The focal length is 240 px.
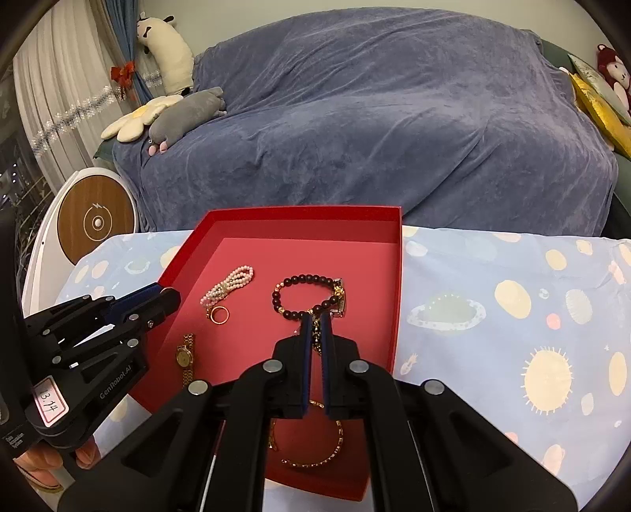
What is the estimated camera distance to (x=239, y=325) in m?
0.228

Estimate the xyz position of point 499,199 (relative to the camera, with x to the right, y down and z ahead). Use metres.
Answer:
(0.544, -0.167, 0.556)

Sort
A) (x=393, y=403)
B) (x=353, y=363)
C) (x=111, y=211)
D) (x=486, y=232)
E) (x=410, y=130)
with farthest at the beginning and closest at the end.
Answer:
(x=111, y=211)
(x=410, y=130)
(x=486, y=232)
(x=353, y=363)
(x=393, y=403)

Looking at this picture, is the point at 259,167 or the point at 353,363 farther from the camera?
the point at 259,167

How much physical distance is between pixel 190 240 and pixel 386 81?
0.937m

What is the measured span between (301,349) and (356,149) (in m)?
0.650

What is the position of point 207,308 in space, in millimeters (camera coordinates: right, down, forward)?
(-120, 58, 246)

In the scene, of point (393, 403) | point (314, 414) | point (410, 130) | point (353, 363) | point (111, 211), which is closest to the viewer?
point (393, 403)

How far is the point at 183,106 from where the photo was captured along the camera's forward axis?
86.9 cm

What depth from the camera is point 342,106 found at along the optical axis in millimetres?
691

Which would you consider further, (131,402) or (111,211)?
(111,211)

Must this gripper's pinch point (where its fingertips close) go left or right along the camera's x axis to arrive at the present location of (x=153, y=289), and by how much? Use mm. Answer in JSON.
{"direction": "left", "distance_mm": 129}

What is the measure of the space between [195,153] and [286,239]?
746 mm

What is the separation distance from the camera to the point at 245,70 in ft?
3.300

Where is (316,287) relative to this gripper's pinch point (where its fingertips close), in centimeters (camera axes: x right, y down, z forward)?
(0.0, -0.4, 11.2)

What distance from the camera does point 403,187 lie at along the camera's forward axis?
25.31 inches

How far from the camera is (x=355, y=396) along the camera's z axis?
69 mm

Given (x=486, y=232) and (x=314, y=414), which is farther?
(x=486, y=232)

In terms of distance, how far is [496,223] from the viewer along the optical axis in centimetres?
58.8

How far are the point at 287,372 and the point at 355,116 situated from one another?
2.354ft

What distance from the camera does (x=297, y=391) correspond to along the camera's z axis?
2.79 inches

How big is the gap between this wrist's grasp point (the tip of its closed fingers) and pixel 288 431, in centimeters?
10.2

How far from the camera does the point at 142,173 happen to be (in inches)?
35.57

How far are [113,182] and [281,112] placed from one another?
2.822 feet

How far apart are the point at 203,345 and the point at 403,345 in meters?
0.191

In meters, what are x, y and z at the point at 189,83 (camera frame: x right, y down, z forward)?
(-0.849, -1.163, 1.164)

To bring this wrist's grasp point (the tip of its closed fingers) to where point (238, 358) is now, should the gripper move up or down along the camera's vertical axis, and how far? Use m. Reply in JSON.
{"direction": "down", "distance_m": 0.059}
